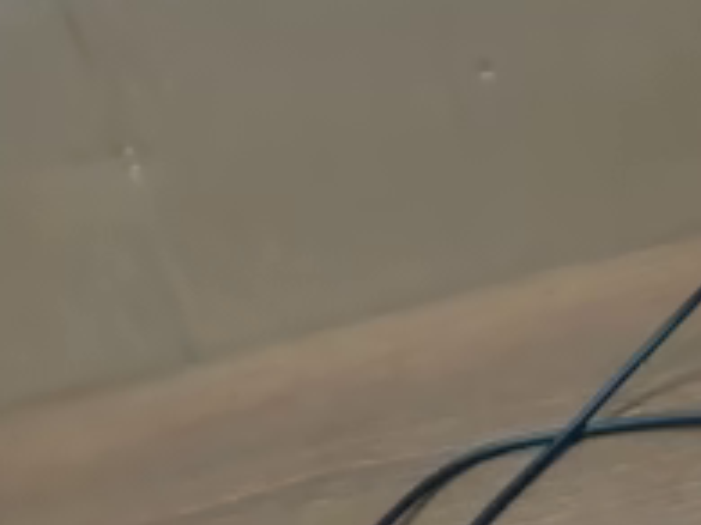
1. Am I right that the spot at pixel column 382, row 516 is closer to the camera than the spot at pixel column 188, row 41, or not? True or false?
true
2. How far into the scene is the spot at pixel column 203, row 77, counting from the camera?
Its depth is about 60.6 cm.
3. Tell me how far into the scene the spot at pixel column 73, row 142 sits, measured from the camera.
Looks like 62.3 cm.
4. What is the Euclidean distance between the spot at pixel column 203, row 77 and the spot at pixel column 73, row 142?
About 7.9 cm.
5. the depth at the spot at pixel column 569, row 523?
The camera is 42.0 cm from the spot at pixel column 569, row 523.
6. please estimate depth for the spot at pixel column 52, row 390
Approximately 67.7 cm.
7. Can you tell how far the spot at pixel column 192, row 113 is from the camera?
It's roughly 61.3 cm from the lens.
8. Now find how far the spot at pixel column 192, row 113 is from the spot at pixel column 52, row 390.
I'd say 18.6 cm.
